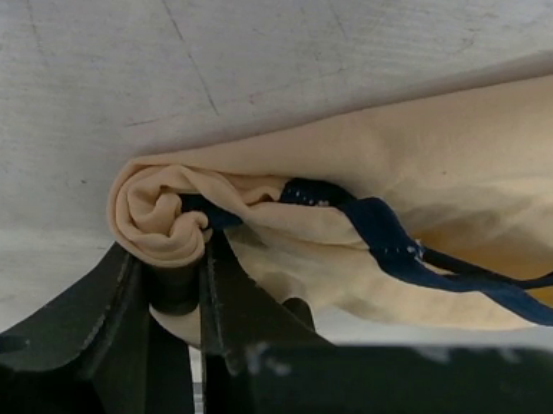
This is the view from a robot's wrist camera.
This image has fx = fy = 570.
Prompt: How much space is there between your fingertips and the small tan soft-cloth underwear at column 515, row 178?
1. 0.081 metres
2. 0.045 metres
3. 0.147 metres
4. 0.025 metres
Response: 1

